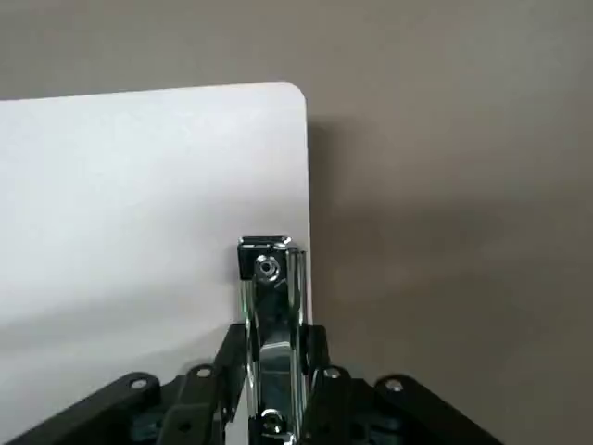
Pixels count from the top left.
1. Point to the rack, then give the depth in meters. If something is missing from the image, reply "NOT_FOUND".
NOT_FOUND
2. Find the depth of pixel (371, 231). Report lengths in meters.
0.216
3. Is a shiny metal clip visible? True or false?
True.
